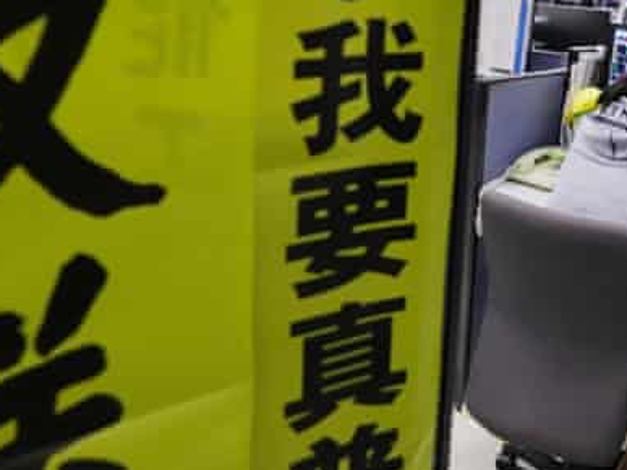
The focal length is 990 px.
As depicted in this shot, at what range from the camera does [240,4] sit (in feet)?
1.68

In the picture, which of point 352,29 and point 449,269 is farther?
point 449,269

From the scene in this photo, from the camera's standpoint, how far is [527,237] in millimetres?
1886

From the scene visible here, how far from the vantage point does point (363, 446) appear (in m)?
0.74

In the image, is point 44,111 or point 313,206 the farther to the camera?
point 313,206

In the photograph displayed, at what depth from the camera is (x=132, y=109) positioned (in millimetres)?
490

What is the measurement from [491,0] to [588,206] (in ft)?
3.71

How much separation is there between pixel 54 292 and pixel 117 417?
0.27ft

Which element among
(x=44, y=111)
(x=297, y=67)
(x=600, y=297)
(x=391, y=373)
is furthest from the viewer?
(x=600, y=297)

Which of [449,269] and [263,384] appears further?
[449,269]

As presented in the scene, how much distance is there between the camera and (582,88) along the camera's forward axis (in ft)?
9.47

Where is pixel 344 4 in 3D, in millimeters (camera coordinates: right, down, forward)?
(20, -145, 625)

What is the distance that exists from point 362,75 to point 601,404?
146cm

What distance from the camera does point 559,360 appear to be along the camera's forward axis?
196cm

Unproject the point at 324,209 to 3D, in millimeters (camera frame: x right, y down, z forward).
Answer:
(8, -17, 657)

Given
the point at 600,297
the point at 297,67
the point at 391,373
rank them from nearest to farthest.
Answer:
the point at 297,67
the point at 391,373
the point at 600,297

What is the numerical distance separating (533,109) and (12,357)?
249cm

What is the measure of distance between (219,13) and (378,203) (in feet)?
0.73

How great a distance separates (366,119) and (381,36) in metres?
0.05

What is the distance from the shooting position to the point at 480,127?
8.52 feet

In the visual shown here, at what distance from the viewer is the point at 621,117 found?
2046mm

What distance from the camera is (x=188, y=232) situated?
1.73 feet

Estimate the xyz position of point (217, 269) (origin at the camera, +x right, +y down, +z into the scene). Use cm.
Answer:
(-5, 2, 55)
